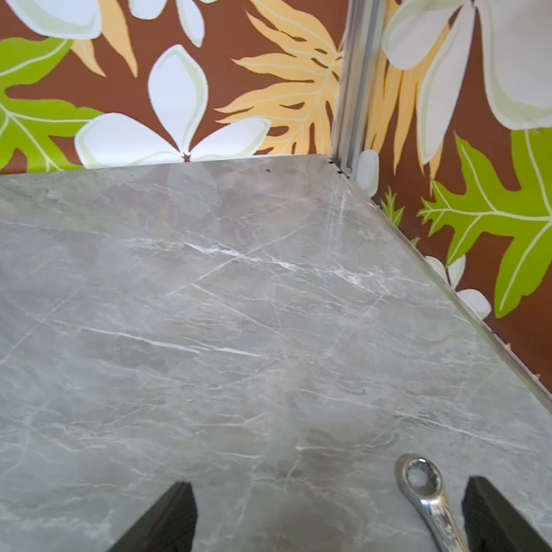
**To center the gripper on the chrome wrench near 432,503, go left or right?**
Right.

**How far must you still advance to be level with the chrome wrench near 432,503 (centimeters)?**
5.8cm.

**Give the up/down error between the gripper's forward axis and the chrome wrench near 432,503, measured in the wrist camera view. (in centimeters)**
Down: 8.2cm.

